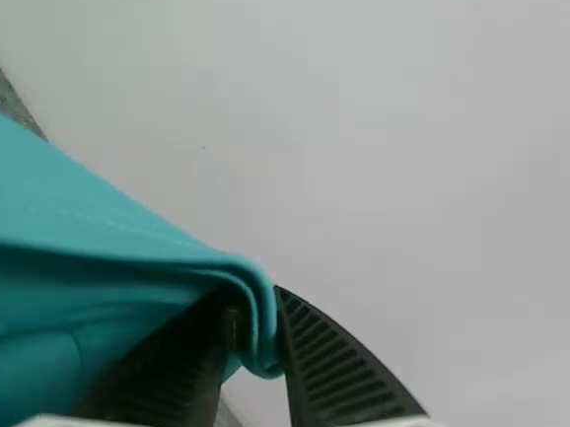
[request] Seen from the camera, which is farther off, point (169, 338) or point (155, 39)?
[reply] Point (155, 39).
[request] Can you tell how far point (386, 217) is from the camera? (in centimetres)
[reply] 44.5 cm.
[request] how far away is point (544, 188) from the camera in this shot
(in centimetres)
[reply] 42.8 cm.
[request] please estimate depth for point (432, 347)
(in centimetres)
[reply] 48.6 cm.
